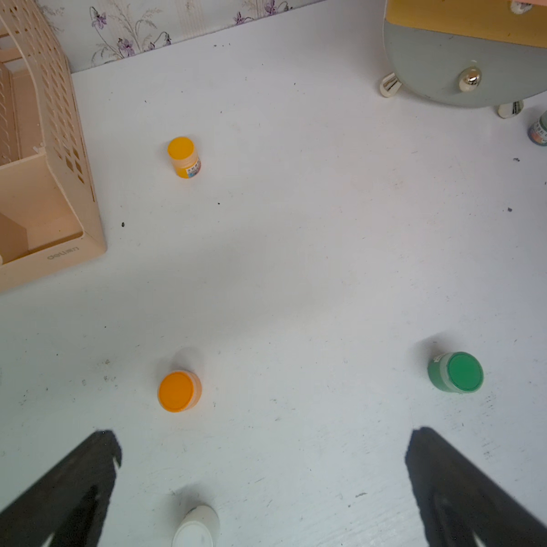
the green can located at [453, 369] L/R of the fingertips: Right.
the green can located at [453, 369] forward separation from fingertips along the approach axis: 14.4 centimeters.
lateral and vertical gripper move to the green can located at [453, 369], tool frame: 16.9 centimeters right; 11.0 centimeters down.
